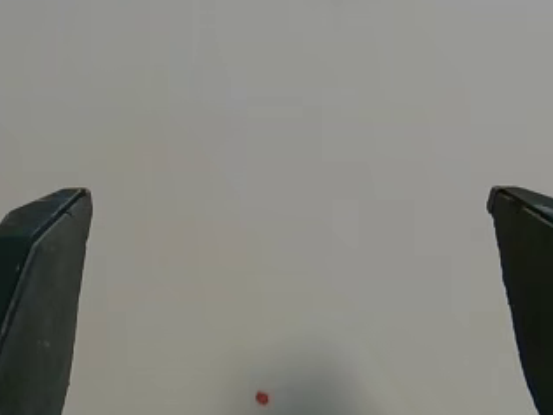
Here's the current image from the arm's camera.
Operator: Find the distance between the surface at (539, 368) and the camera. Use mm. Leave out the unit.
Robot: 107
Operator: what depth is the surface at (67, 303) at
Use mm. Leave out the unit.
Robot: 112
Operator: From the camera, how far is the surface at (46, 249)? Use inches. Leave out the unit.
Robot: 4.0
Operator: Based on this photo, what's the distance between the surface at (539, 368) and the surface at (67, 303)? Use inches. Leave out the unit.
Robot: 2.9
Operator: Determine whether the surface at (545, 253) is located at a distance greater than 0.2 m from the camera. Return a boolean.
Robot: False
